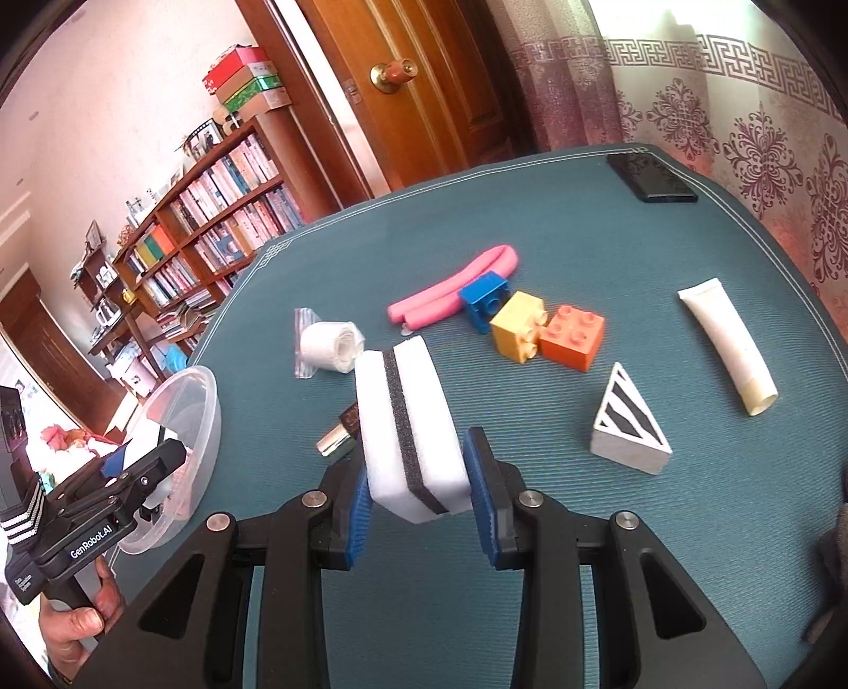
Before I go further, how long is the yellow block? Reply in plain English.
Roughly 4.2 centimetres at its longest.

